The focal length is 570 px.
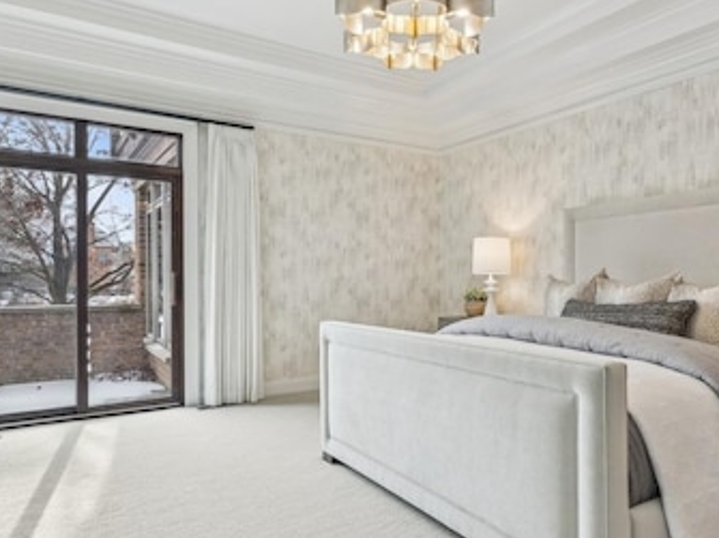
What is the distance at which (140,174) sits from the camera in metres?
4.58

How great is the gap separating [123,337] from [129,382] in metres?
0.36

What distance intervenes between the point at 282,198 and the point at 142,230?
112 centimetres

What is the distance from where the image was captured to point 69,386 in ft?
14.5

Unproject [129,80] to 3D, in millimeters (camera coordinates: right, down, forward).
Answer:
(-1591, -1335, 4292)

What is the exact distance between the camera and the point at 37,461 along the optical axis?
333cm

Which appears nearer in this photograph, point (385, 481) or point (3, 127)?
point (385, 481)

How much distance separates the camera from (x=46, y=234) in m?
4.30

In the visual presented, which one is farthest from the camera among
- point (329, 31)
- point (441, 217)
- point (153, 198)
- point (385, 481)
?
point (441, 217)

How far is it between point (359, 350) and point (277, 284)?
2.32m

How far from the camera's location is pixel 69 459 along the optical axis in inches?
132

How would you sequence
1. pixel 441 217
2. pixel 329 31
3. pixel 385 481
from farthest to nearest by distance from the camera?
1. pixel 441 217
2. pixel 329 31
3. pixel 385 481

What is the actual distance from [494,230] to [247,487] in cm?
315

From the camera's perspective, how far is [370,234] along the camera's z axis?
5392 millimetres

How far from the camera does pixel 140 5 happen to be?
371 cm

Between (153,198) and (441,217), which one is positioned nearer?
(153,198)

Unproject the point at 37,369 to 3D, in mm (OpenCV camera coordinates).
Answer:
(-2231, 715, 4313)

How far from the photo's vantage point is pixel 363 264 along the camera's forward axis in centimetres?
536

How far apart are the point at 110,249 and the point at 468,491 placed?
3.45m

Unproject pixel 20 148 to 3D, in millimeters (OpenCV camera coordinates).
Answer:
(-2288, -821, 4235)

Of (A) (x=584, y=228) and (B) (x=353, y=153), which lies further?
(B) (x=353, y=153)

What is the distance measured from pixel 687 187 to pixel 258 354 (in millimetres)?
3409

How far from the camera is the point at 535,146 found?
15.2 ft
